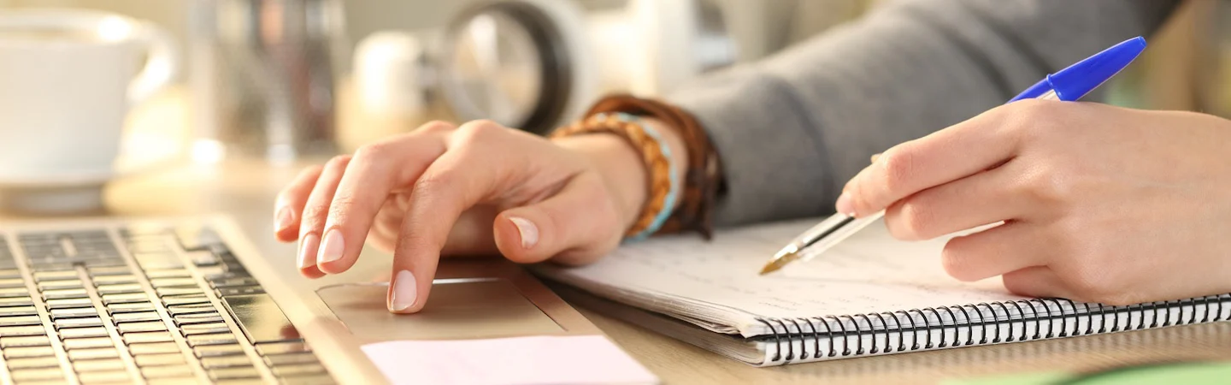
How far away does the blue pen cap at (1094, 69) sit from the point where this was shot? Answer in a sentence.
Looking through the camera, the blue pen cap at (1094, 69) is about 60.5 cm away.
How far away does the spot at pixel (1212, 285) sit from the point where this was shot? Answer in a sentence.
Looking through the camera, the spot at pixel (1212, 285) is about 61.0 cm away.
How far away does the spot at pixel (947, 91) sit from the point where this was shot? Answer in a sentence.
Looking through the camera, the spot at pixel (947, 91) is about 84.0 cm away.
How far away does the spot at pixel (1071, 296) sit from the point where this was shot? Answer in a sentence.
Looking through the camera, the spot at pixel (1071, 296) is about 60.0 cm away.
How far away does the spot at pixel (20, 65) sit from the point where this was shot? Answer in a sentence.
Looking through the camera, the spot at pixel (20, 65) is about 88.7 cm away.
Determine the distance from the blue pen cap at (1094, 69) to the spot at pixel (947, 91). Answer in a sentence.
The distance of the blue pen cap at (1094, 69) from the spot at pixel (947, 91) is about 23.6 cm.
